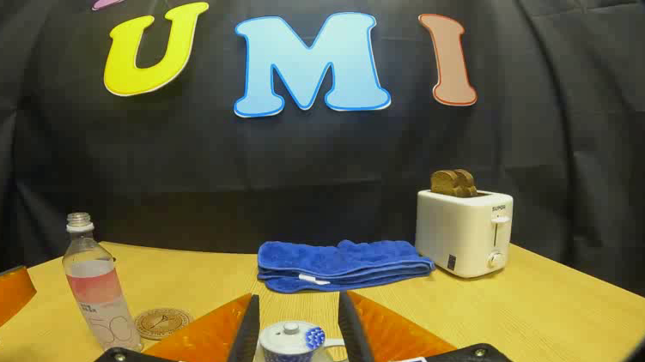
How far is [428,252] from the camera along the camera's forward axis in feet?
1.789

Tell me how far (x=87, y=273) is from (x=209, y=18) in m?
0.770

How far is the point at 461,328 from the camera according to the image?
0.900 feet

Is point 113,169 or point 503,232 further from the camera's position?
point 113,169

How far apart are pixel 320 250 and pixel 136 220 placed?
0.503 meters

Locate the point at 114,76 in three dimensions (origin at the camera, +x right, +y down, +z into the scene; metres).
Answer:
(-0.564, -0.332, 0.545)

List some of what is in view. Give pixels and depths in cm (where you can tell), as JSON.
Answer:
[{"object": "table", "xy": [557, 327]}, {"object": "round coaster", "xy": [164, 322], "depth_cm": 28.2}, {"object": "folded blue towel", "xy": [340, 264], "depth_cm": 50.4}, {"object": "bottle", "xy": [94, 284], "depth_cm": 17.9}, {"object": "white toaster", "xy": [465, 232], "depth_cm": 42.8}]

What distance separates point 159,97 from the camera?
1.947ft

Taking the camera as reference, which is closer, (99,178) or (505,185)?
(99,178)

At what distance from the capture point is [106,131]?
0.573m

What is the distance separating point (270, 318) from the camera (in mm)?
339

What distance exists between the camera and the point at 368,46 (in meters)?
0.638

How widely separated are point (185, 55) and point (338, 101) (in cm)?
41.9

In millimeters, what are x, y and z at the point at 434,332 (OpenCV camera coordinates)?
(148, 216, 280)

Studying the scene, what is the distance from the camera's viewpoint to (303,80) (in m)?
0.627

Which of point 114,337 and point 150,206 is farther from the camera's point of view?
point 150,206

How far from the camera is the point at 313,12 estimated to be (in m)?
0.636

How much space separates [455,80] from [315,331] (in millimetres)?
764
